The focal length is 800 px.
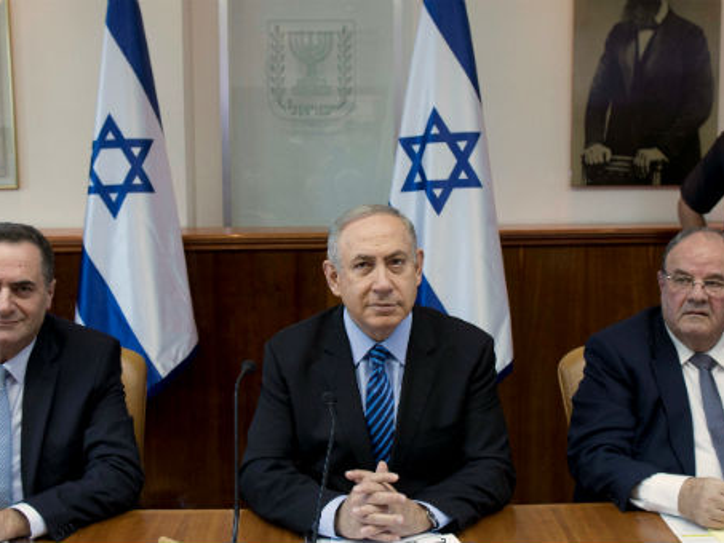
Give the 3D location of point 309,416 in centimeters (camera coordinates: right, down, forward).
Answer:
(-12, 34, 186)

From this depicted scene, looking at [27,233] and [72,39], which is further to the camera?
[72,39]

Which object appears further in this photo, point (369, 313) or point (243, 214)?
point (243, 214)

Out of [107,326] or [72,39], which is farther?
[72,39]

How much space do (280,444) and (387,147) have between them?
2405 millimetres

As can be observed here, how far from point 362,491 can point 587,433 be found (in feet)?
2.30

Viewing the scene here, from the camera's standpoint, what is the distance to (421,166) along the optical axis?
304cm

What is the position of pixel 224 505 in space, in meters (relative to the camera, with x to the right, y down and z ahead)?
(-0.60, 1.03, 3.51)

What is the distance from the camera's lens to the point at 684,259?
2.02m

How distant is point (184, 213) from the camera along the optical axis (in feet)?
12.2

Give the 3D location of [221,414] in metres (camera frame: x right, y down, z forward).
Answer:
(-0.61, 0.62, 3.44)

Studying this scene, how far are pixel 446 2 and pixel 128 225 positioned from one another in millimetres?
1457

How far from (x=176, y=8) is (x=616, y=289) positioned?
2.34 m

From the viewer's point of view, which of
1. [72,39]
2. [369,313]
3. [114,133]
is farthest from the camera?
[72,39]

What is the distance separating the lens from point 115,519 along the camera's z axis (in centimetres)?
167

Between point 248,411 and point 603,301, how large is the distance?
1611 millimetres

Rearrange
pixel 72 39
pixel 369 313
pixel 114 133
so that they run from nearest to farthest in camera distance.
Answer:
pixel 369 313
pixel 114 133
pixel 72 39

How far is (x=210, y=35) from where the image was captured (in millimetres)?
3884

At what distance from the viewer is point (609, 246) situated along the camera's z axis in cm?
351

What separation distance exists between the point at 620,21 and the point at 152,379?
2.72 meters

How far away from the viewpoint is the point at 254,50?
390 cm

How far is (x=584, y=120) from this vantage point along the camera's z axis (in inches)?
154

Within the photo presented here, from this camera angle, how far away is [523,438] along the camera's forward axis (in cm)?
357
